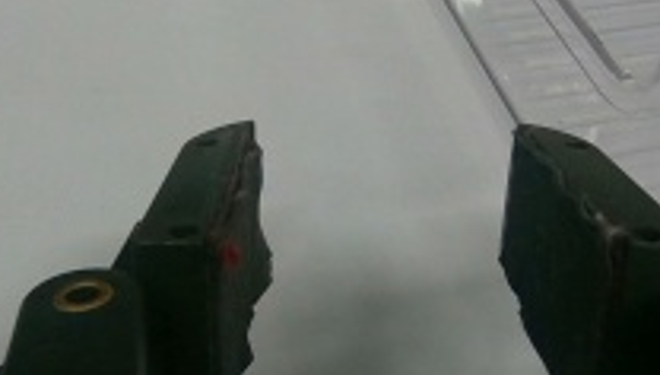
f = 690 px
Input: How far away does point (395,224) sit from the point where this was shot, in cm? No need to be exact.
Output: 17 centimetres
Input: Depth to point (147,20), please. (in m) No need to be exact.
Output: 0.21 metres
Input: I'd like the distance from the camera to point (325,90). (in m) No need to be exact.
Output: 0.19 metres
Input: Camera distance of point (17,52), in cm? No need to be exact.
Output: 20 centimetres
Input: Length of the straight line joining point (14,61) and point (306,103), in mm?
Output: 85 millimetres
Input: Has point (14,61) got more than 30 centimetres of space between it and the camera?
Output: Nope
